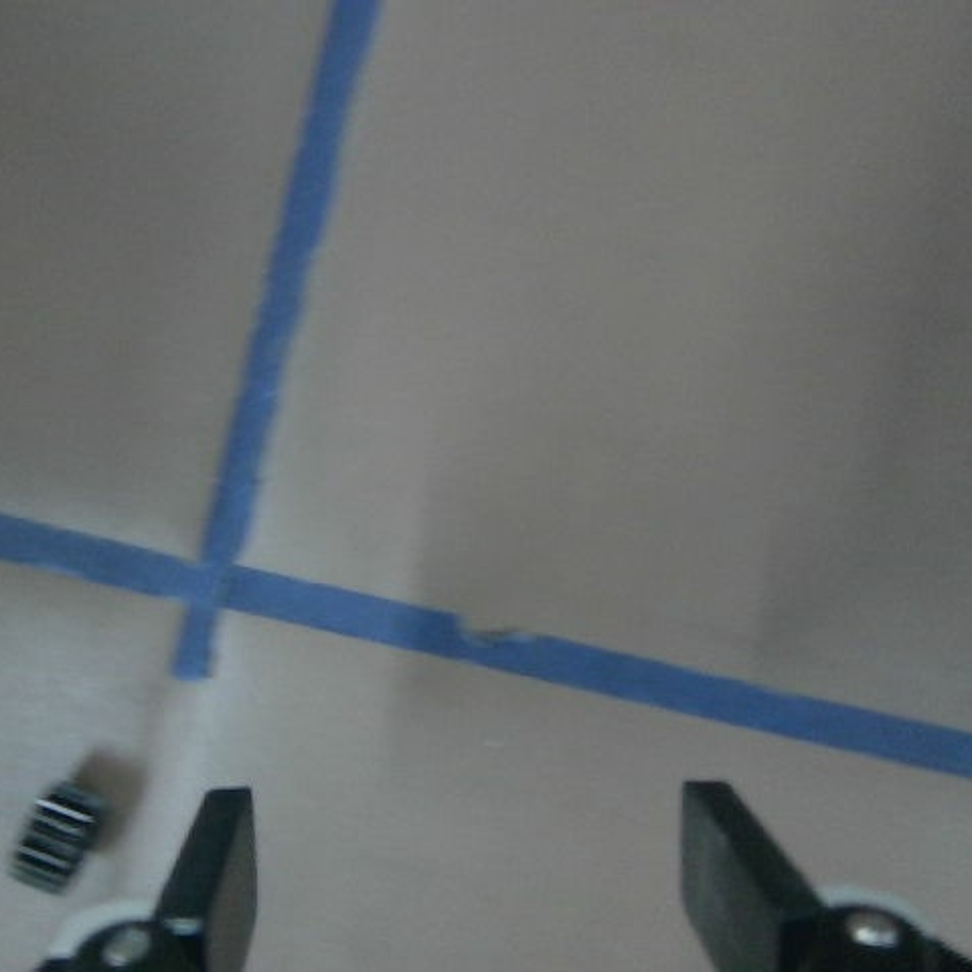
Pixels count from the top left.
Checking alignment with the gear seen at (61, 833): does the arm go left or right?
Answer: Left
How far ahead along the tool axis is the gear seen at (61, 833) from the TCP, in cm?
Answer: 5 centimeters
